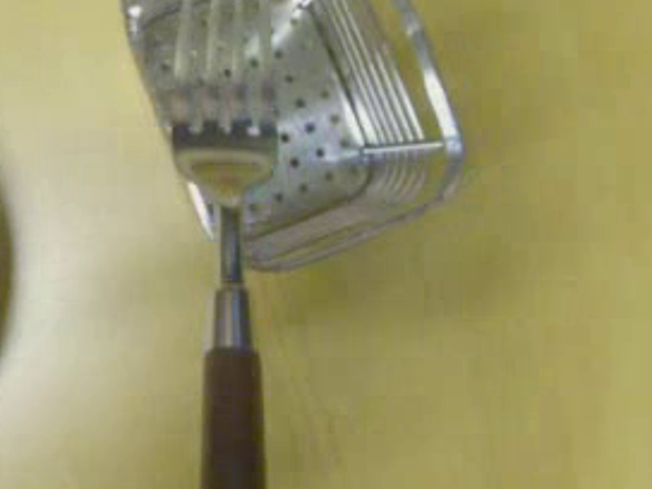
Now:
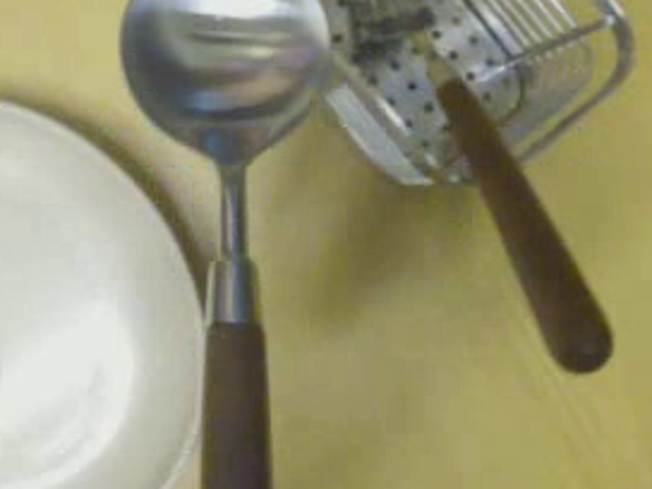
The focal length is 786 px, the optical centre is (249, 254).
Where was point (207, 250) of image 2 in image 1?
[12, 247]
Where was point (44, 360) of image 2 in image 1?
out of view
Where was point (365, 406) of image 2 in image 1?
[114, 428]
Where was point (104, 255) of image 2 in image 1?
out of view
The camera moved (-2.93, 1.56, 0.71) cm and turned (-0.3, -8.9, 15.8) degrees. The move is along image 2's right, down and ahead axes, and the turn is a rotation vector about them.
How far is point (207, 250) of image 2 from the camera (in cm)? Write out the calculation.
Match in image 1: (12, 247)
Lens distortion: too large to triangulate
Depth by eye ≈ 30.1 cm
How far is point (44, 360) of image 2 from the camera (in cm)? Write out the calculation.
Match in image 1: out of view, so can't triangulate
Depth by eye ≈ 30.0 cm
